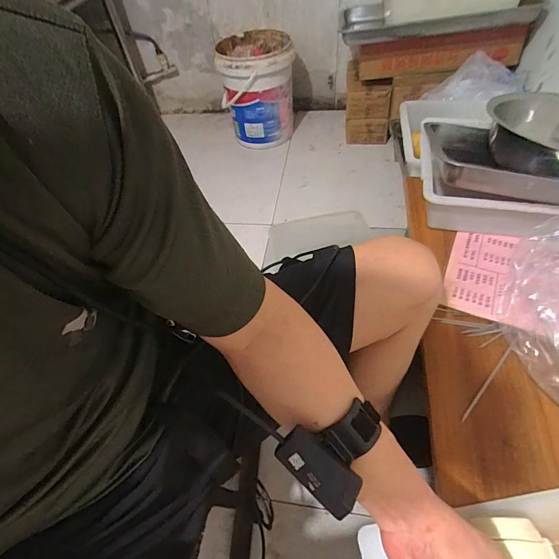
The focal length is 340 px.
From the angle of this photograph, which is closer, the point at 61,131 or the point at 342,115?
the point at 61,131

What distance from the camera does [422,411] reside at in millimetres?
733

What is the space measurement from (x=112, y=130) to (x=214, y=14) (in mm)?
1420

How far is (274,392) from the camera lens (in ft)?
1.03

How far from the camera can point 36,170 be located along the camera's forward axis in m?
0.16

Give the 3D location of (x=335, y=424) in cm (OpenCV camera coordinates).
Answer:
(4.9, 12.7, 30.1)

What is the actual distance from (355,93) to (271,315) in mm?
1262

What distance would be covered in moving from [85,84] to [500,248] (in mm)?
690

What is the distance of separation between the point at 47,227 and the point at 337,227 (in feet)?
2.46

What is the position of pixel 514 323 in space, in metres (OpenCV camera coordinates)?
(0.362, 0.067, 0.530)

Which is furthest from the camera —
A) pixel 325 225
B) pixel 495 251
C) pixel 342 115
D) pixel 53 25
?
pixel 342 115

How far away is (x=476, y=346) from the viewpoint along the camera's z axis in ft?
1.73

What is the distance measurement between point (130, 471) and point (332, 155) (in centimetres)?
133.6

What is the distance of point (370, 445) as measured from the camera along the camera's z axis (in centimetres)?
29.8

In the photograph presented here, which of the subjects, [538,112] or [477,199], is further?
[538,112]

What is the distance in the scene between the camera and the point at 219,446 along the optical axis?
1.274ft

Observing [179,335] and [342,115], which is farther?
[342,115]

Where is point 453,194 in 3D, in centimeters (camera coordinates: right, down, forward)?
(29.7, -14.5, 58.8)

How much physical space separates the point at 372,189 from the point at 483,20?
591mm

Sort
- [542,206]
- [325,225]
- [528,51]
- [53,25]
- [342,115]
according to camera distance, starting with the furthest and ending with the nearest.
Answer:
[342,115], [528,51], [325,225], [542,206], [53,25]

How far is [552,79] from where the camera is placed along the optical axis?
1010 millimetres

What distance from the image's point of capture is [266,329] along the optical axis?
30.9 centimetres

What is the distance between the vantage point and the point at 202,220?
0.25m
